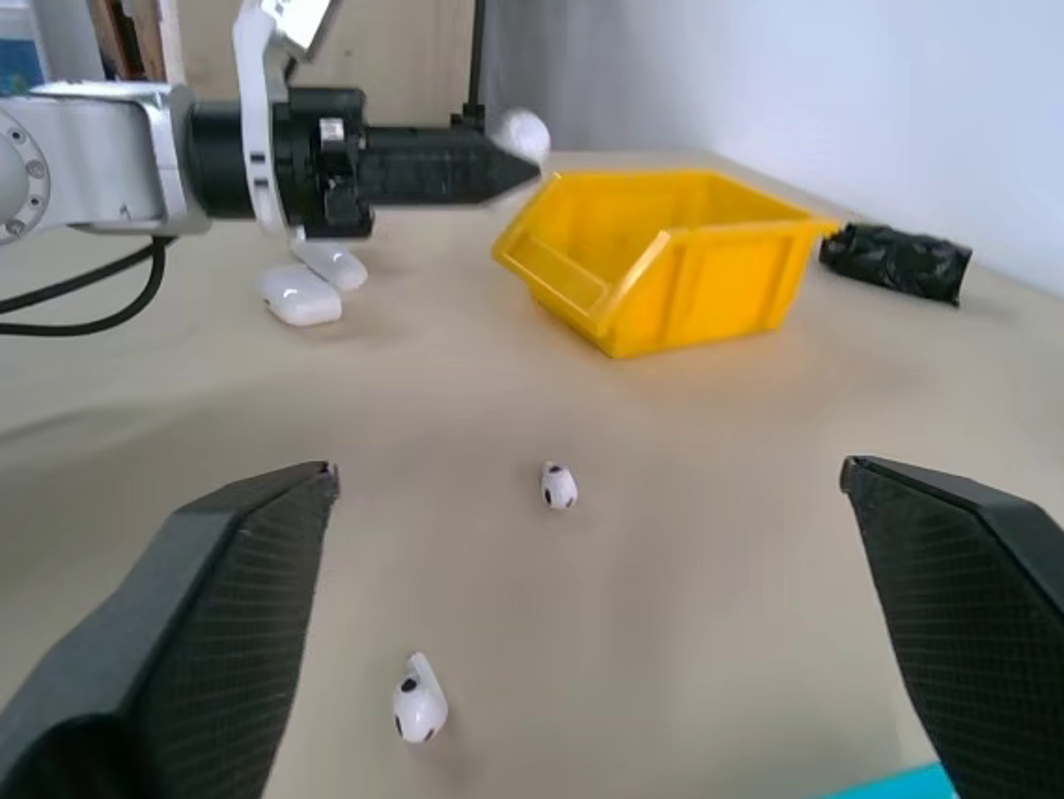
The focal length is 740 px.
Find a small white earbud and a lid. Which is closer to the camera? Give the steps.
Small white earbud: pixel (420, 704), depth ≈ 22.1 cm
Lid: pixel (1029, 661), depth ≈ 6.5 cm
Depths: 6.5 < 22.1
Answer: lid
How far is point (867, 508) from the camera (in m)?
0.099
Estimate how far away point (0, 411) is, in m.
0.338
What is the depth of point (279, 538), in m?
0.082
